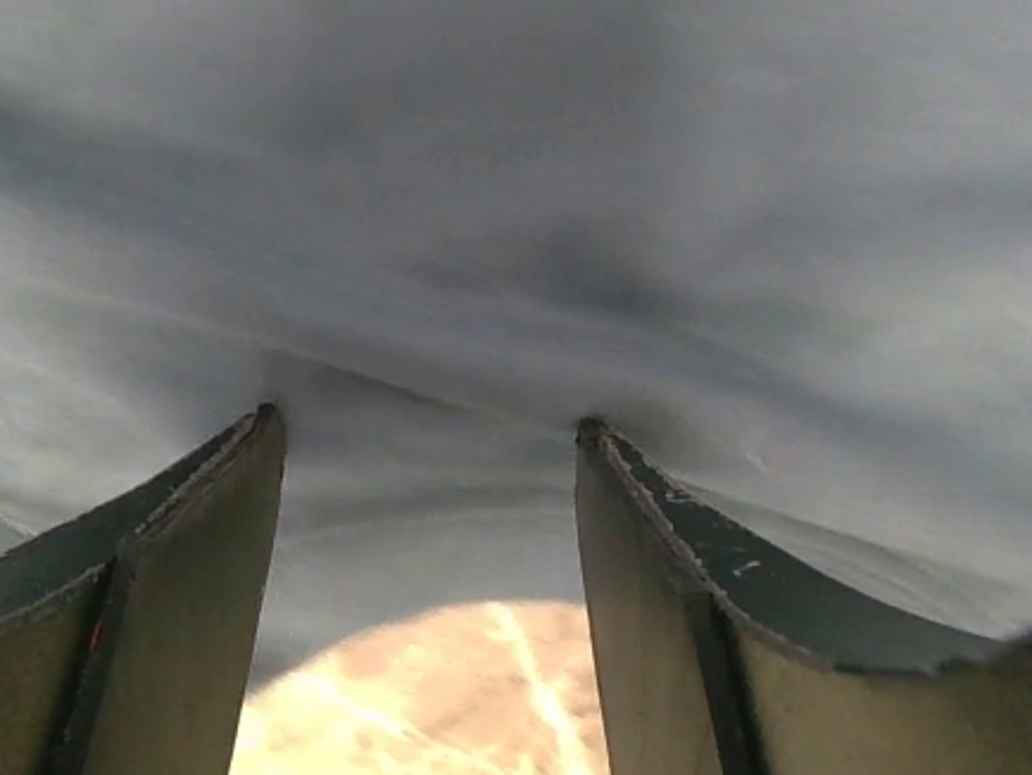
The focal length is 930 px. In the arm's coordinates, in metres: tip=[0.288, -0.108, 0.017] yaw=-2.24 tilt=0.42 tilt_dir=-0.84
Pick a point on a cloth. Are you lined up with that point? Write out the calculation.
Cloth: pixel (747, 105)
Spot straight below the gripper: (424, 413)
Gap right in the image ≈ 0.047 m
Gap up in the image ≈ 0.052 m
Image right, in the arm's axes = (cos(yaw), sin(yaw)) = (cos(-2.24), sin(-2.24)) = (-0.620, -0.784)
Image up, in the arm's axes = (-sin(yaw), cos(yaw)) = (0.784, -0.620)
Move = gap right × image right + gap up × image up = 0.047 × (-0.620, -0.784) + 0.052 × (0.784, -0.620) = (0.012, -0.069) m
New position = tip + move = (0.288, -0.108) + (0.012, -0.069) = (0.300, -0.177) m
Distance to move = √(0.012² + (-0.069)²) = 0.070 m
Lined up (within 0.02 m)? 0.070 ≥ 0.02, so no
